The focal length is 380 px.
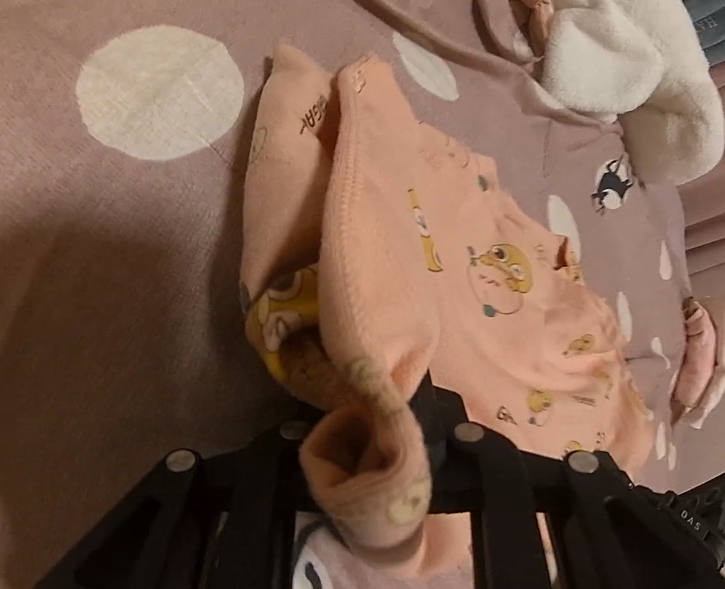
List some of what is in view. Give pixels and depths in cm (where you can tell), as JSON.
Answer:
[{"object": "small peach garment", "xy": [447, 282]}, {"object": "white fluffy blanket", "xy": [630, 50], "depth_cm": 29.1}, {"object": "mauve bedspread", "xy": [81, 264], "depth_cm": 8.3}]

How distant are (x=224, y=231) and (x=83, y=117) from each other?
6.4cm

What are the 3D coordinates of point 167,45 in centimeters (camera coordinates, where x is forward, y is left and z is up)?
(10.7, 7.8, 9.3)

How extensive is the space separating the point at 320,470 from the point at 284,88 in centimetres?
12.8

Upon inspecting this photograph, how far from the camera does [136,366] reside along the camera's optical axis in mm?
89

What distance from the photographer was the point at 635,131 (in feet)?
1.302

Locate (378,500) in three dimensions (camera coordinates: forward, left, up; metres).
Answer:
(0.064, -0.003, -0.040)

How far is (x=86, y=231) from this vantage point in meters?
0.085

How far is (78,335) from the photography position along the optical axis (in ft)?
0.260

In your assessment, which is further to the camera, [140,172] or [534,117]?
[534,117]

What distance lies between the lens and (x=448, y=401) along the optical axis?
0.316ft

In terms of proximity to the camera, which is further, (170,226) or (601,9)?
(601,9)

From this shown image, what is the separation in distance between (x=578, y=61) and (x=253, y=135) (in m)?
0.405

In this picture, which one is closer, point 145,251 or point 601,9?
point 145,251

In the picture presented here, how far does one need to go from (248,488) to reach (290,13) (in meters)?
0.204

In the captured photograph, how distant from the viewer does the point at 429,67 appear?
0.229 meters

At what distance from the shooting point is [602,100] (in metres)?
0.329

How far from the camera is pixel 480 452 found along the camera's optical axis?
0.244 feet
